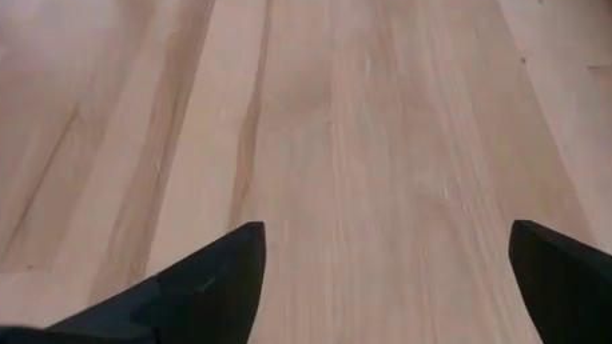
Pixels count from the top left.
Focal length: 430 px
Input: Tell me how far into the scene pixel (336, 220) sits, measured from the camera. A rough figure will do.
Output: The distance from the camera to pixel (336, 220) is 23 cm.
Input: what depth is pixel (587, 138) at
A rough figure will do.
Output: The camera sees pixel (587, 138) at a depth of 26 cm.
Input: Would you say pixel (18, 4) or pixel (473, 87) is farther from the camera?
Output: Looking at pixel (18, 4) and pixel (473, 87), the one further back is pixel (18, 4).
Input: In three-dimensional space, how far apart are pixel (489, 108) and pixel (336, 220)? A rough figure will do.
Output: The vector from pixel (489, 108) to pixel (336, 220) has a length of 13 cm.
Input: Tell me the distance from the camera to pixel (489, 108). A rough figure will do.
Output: The depth of pixel (489, 108) is 28 cm.
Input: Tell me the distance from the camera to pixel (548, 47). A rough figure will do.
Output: By my estimate, pixel (548, 47) is 31 cm from the camera.
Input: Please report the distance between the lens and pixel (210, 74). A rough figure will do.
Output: Measured from the camera, pixel (210, 74) is 31 cm away.
